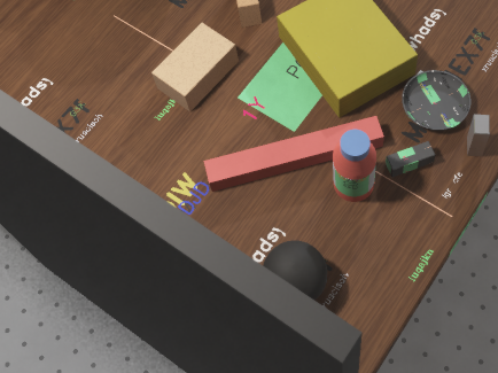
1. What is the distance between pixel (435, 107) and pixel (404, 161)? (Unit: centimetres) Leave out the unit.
9
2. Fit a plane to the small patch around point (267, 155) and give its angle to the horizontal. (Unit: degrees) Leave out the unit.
0
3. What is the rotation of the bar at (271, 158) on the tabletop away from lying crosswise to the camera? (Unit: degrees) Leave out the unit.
13
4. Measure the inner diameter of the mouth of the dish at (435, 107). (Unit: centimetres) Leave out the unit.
8
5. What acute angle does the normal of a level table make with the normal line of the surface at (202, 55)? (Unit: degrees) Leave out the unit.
0
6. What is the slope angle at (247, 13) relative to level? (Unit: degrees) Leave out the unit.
90
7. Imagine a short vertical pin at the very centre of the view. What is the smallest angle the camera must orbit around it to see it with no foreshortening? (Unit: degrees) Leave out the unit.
66
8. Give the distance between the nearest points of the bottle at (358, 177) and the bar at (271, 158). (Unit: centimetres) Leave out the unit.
1
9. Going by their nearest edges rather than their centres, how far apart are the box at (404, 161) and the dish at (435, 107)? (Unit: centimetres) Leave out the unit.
2
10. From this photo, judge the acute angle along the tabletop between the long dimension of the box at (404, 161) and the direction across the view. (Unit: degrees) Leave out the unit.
19
